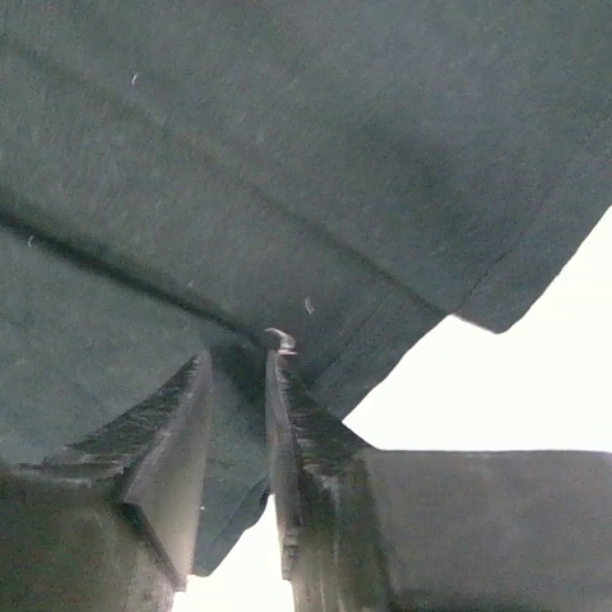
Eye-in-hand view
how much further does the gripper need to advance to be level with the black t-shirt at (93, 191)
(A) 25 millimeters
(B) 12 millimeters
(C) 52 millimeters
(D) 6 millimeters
A
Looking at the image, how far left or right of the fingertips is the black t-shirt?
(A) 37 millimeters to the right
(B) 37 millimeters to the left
B
